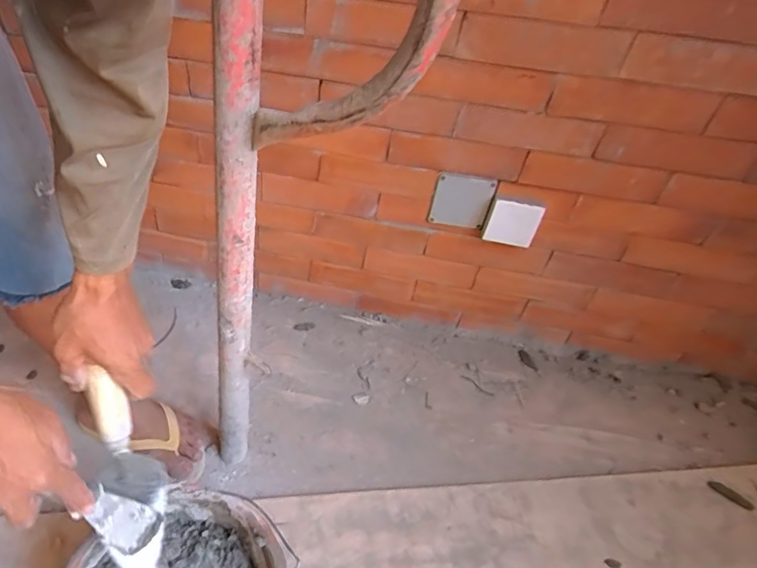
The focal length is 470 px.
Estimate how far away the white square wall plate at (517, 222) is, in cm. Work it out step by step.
Edge pixels: (486, 217), (538, 227)
Actual size ≈ 9.7 cm
Apparent size = sqrt((538 - 486)^2 + (227 - 217)^2) = 53 px
Distance = focal length * actual size / apparent size = 470 * 9.7 / 53 = 86.0 cm
